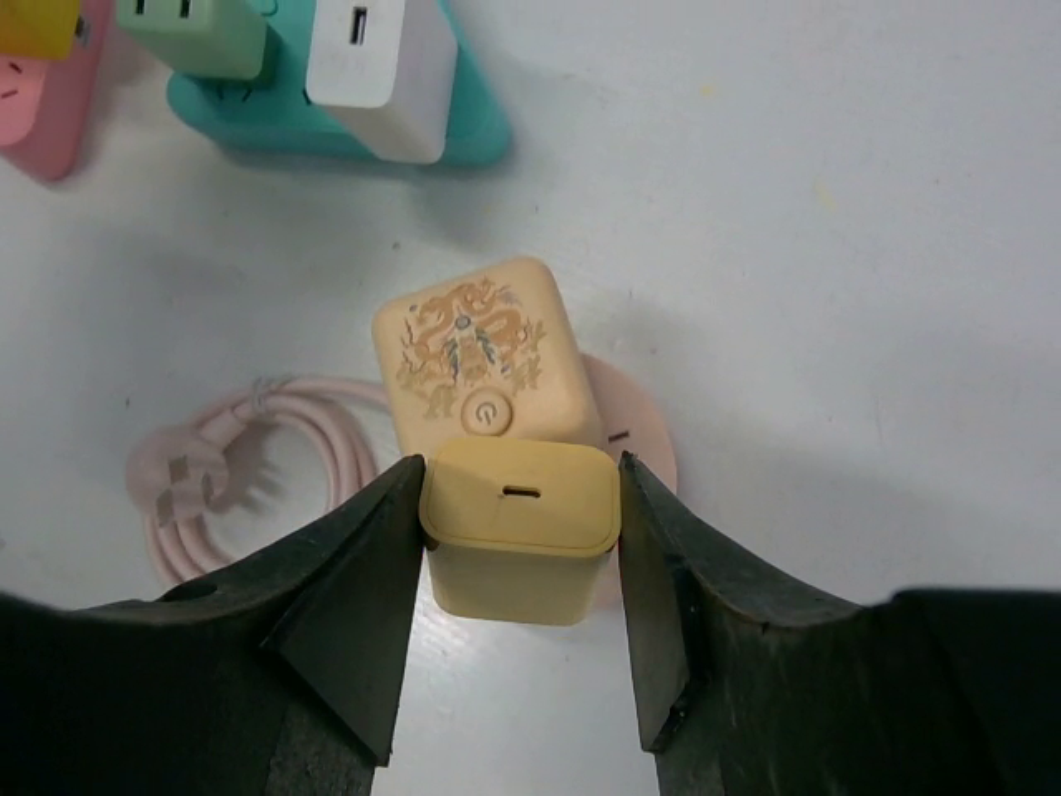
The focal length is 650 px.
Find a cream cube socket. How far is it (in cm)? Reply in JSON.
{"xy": [476, 352], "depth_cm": 18.5}
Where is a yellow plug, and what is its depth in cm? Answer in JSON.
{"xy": [38, 29], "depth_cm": 28.8}
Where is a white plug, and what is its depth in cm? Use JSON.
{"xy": [382, 53], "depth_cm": 21.3}
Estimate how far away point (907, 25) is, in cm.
27.9
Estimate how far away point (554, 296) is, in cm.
18.7
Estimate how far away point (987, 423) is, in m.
0.25
